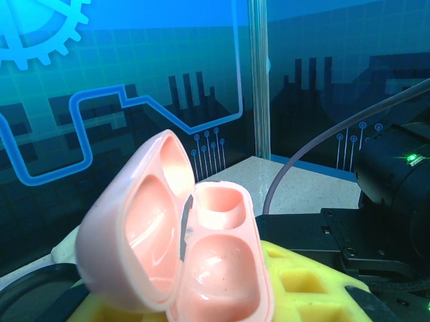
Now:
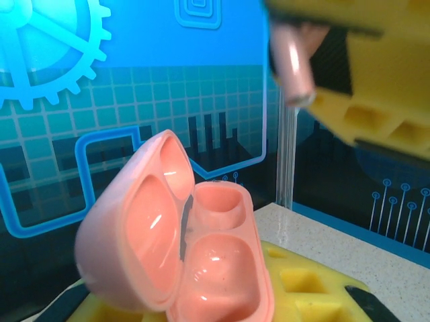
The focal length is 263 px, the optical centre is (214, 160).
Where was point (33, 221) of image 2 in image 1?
[40, 171]
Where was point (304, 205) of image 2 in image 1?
[281, 156]
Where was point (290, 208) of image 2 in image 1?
[269, 159]
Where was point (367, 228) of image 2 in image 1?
[335, 167]
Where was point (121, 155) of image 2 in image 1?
[111, 111]
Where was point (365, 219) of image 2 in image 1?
[332, 160]
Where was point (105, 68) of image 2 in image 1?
[89, 31]
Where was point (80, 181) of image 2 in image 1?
[77, 135]
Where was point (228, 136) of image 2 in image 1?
[206, 94]
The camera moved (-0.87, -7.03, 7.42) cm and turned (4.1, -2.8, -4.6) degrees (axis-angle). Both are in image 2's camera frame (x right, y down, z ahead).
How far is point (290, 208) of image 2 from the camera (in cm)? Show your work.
Match in image 1: (269, 159)
Lens distortion: small
Corrected for the turn = (269, 159) rotated by (-4.1, 2.8, 4.6) degrees = (282, 183)
Parallax in y = 183 − 208 = -25 px
Pixels from centre = 183 − 160 = 23 px
Depth = (focal length × move down − pixels from centre × move ahead) / parallax = (263 × (-7.03) − 23 × 7.42) / (-25) = (-1848.89 − 170.66) / (-25) = -2019.55 / (-25) = 80.8 cm
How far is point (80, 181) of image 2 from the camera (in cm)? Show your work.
Match in image 1: (77, 135)
Lens distortion: small
Corrected for the turn = (77, 135) rotated by (-4.1, 2.8, 4.6) degrees = (95, 144)
Parallax in y = 144 − 181 = -37 px
Pixels from centre = 144 − 160 = -16 px
Depth = (focal length × move down − pixels from centre × move ahead) / parallax = (263 × (-7.03) − (-16) × 7.42) / (-37) = (-1848.89 − (-118.72)) / (-37) = -1730.17 / (-37) = 46.8 cm
